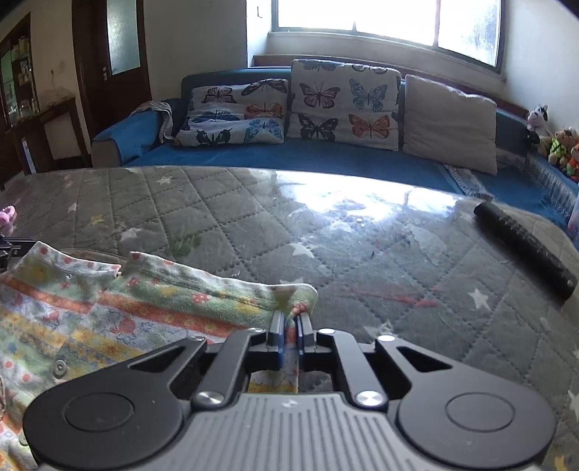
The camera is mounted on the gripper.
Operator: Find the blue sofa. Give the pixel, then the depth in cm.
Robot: (326, 160), 118 centimeters
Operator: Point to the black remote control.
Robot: (524, 248)
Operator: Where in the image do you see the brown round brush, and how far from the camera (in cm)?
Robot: I don't see any brown round brush in this image.
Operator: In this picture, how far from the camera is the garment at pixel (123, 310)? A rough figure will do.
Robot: Looks like 17 centimeters.
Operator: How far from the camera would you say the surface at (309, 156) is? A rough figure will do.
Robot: Maybe 121 centimeters.
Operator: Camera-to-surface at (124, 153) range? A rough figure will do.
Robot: Depth: 113 centimeters.
